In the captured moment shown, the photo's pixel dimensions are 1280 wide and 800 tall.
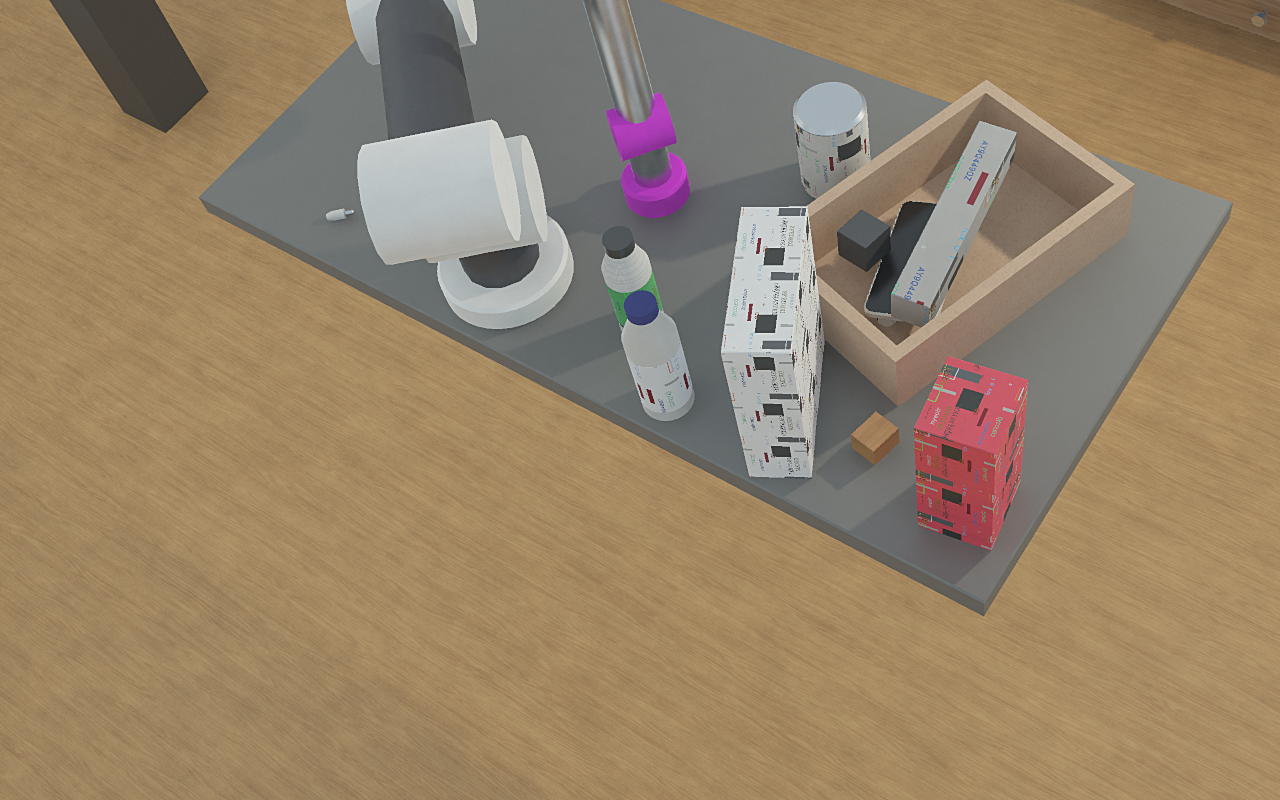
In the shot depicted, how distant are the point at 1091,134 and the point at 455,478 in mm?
1336

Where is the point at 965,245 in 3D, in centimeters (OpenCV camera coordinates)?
(31.1, -14.8, 138.3)

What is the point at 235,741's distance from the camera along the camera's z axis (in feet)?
7.653

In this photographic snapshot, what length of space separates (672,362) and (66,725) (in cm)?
155.5

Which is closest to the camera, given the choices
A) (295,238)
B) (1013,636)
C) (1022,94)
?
(295,238)

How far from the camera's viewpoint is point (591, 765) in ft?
7.228

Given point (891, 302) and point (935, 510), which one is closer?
point (935, 510)

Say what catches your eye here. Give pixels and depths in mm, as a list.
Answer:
- box (774,341): 1192 mm

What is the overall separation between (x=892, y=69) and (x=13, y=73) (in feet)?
6.654

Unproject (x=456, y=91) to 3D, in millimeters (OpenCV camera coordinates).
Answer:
(-173, -291, 1366)

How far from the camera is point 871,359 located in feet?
4.469

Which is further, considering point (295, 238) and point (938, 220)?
point (295, 238)

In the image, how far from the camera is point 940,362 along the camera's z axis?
1.372m

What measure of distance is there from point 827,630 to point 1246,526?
66.1cm

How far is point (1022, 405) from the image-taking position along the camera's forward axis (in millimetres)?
1188

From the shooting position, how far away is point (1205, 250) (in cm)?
142.5

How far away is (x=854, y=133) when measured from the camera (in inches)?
56.97

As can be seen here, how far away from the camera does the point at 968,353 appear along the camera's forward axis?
4.578 feet
